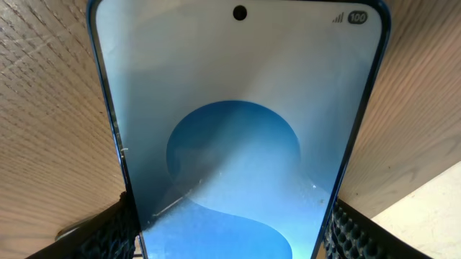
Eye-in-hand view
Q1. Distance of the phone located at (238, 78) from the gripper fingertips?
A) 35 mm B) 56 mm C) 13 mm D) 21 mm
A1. B

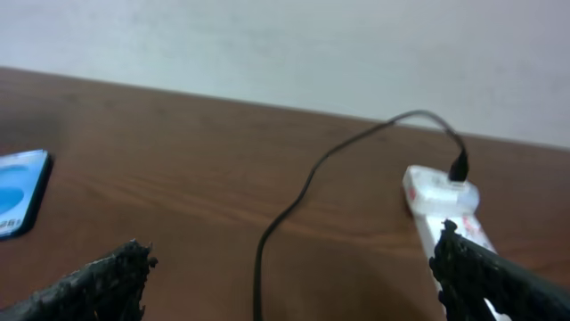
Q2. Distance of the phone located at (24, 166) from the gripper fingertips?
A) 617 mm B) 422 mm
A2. B

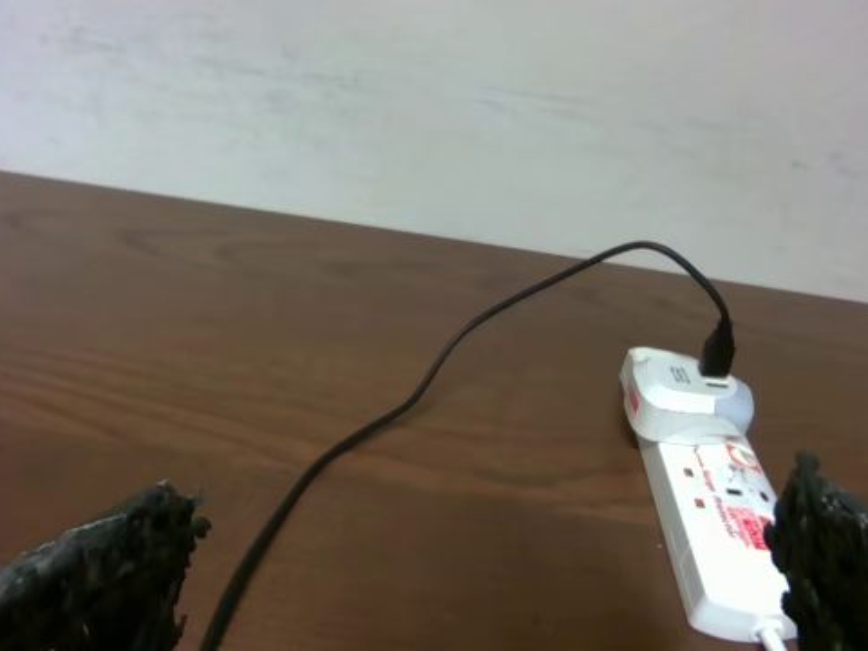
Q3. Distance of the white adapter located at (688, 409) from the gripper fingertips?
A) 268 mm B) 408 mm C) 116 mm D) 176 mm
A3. A

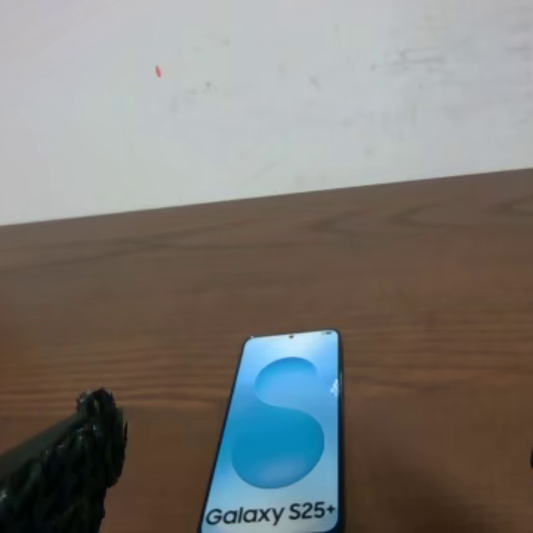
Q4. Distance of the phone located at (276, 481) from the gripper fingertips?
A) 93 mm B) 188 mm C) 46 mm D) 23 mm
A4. B

